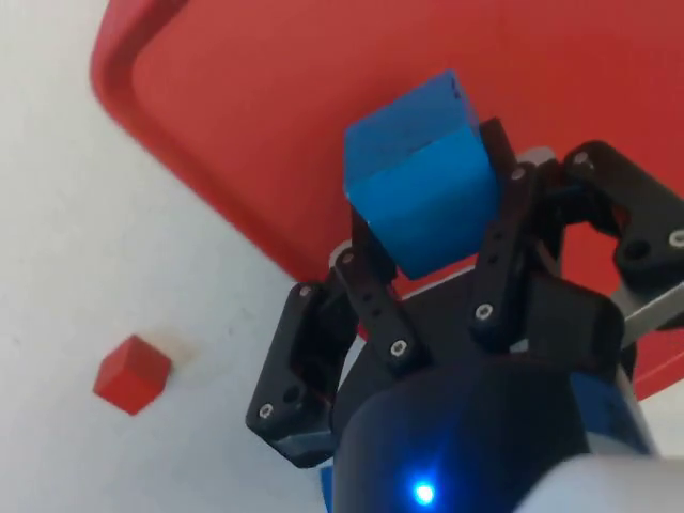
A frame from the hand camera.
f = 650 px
need distance the small red block located at column 130, row 371 to the red tray located at column 267, row 96
a) 17.5 cm
b) 4.2 cm
c) 8.6 cm
a
the depth at the red tray located at column 267, row 96?
a) 21.3 cm
b) 46.3 cm
c) 31.4 cm
c
What's the camera depth reading for the small red block located at column 130, row 371?
a) 25.0 cm
b) 37.2 cm
c) 55.2 cm
d) 16.9 cm
b
whether the surface at column 1, row 55 is farther from the viewer than the surface at column 67, row 451
a) No
b) Yes
a
How much distance separates the camera from the surface at column 252, row 145?
a) 62.5 cm
b) 32.8 cm
b
Checking: how far is the surface at column 18, row 389 from the surface at column 252, row 145?
a) 22.3 cm
b) 33.4 cm
a
Quick one: depth of the surface at column 304, row 21?
a) 29.6 cm
b) 58.6 cm
c) 116.3 cm
d) 14.9 cm
a
How far from the camera would you say the surface at column 18, row 389 is?
a) 19.0 cm
b) 27.8 cm
c) 59.7 cm
d) 40.7 cm
d
